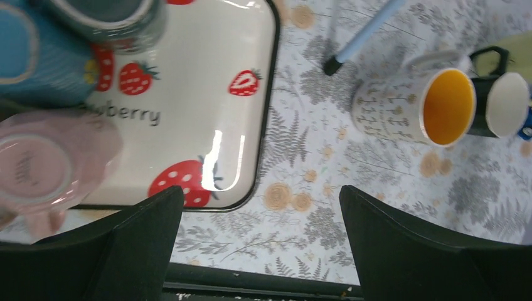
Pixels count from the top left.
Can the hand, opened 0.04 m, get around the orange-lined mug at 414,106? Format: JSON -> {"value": false}
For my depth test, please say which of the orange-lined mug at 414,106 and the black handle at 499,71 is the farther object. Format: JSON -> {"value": "black handle"}
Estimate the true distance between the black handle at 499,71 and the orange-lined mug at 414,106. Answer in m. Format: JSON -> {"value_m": 0.163}
